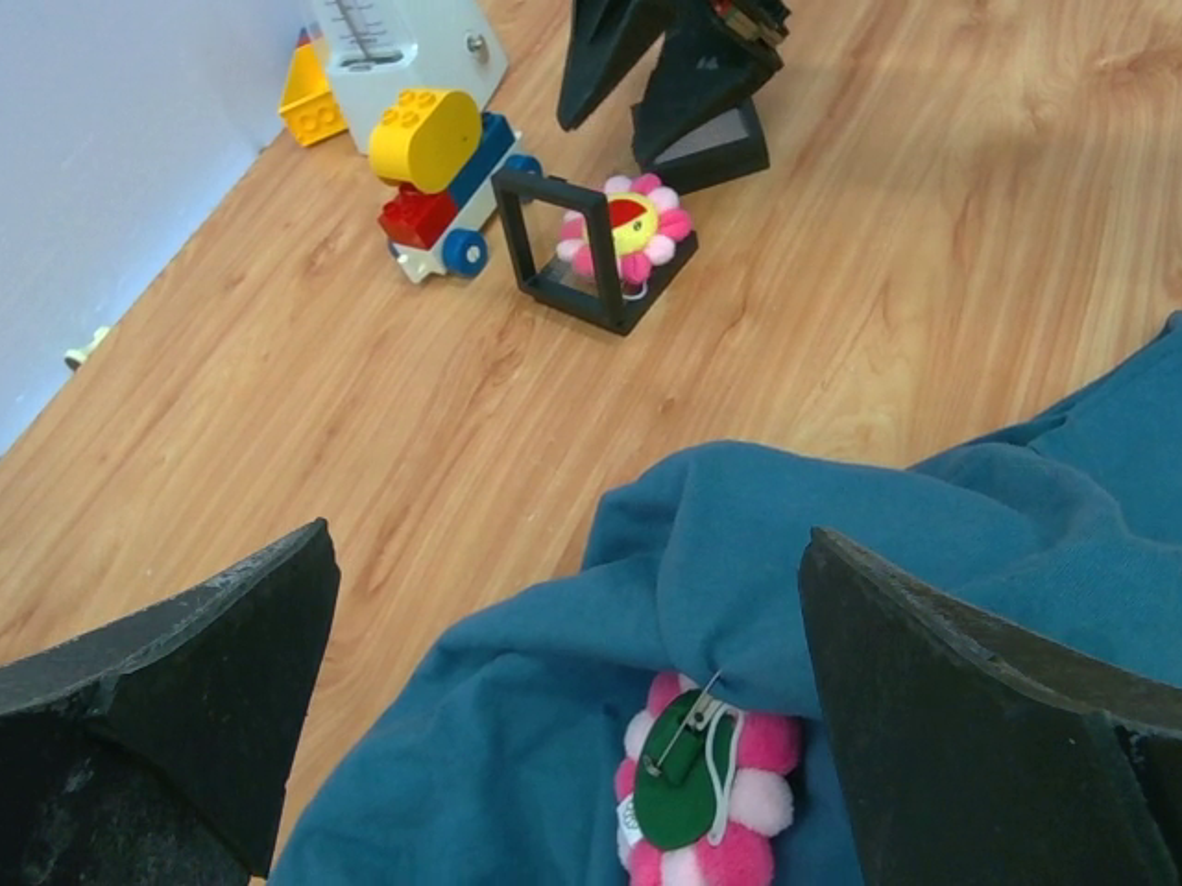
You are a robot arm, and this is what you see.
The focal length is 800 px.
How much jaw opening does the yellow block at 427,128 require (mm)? 52 mm
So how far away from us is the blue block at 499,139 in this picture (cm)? 47.7 cm
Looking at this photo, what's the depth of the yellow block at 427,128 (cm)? 43.0 cm
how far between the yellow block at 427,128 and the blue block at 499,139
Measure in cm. 6.0 cm
